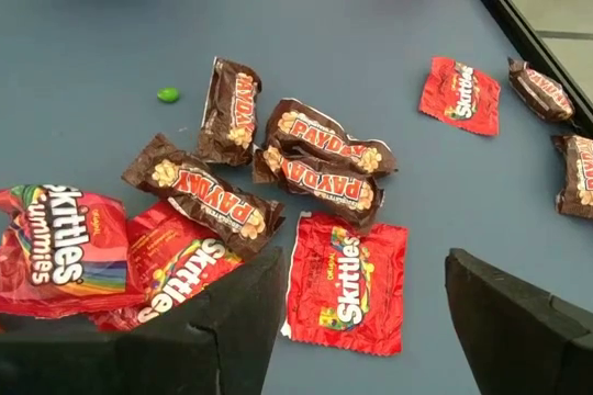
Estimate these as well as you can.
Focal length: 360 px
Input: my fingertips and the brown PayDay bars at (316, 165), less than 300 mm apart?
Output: Yes.
